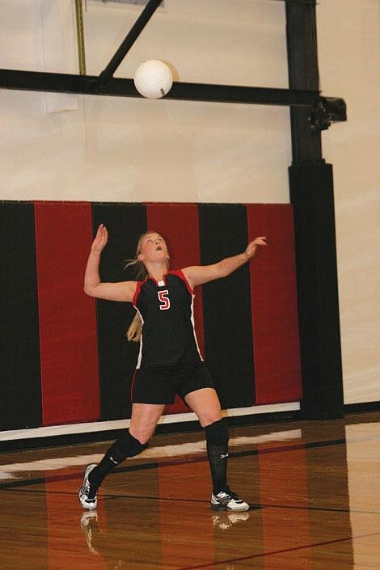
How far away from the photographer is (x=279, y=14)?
48.1ft

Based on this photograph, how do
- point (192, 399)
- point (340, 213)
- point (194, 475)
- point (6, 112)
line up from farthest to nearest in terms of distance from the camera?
point (340, 213) > point (6, 112) > point (194, 475) > point (192, 399)

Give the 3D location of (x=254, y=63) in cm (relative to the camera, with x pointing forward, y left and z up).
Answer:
(1443, -85, 292)

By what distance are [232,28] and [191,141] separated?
163 centimetres

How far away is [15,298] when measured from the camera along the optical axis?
1230 centimetres

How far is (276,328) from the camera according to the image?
14375 mm

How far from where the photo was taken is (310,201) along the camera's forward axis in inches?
564

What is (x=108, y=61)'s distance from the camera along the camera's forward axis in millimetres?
13180

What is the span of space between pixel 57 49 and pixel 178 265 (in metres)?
2.95

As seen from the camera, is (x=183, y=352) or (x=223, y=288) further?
(x=223, y=288)

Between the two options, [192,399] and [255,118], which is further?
[255,118]

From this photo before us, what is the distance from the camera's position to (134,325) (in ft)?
26.3

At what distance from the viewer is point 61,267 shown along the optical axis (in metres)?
12.6

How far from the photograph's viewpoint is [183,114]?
13773 millimetres

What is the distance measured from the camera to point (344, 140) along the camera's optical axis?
14992 millimetres

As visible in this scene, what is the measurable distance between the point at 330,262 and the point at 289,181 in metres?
1.23

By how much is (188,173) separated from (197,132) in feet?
1.83

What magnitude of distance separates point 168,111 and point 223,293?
2382 millimetres

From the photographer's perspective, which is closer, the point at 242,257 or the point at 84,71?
the point at 242,257

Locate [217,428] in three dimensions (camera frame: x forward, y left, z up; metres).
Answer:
(7.61, -0.19, -0.99)

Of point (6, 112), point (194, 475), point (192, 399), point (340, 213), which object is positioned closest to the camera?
point (192, 399)

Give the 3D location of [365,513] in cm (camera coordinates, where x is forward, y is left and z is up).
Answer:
(718, -115, -150)

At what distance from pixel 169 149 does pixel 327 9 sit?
3161 millimetres
